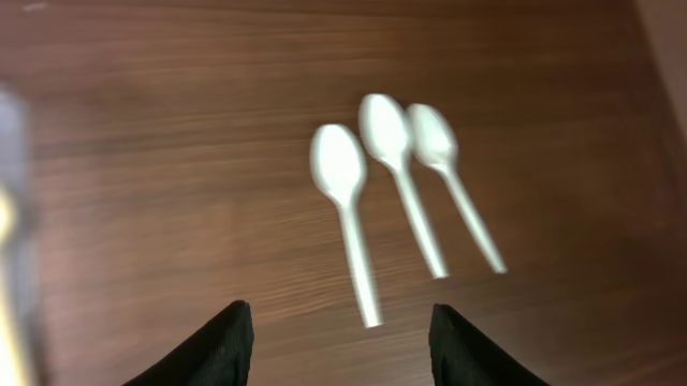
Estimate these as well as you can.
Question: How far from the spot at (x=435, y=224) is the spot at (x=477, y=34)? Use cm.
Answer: The segment joining the spot at (x=477, y=34) and the spot at (x=435, y=224) has a length of 20 centimetres.

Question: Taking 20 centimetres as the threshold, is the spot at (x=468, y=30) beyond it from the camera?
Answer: Yes.

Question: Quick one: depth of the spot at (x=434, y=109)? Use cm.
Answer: The spot at (x=434, y=109) sits 33 centimetres from the camera.

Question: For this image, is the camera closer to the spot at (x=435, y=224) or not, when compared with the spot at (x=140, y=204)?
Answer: No.

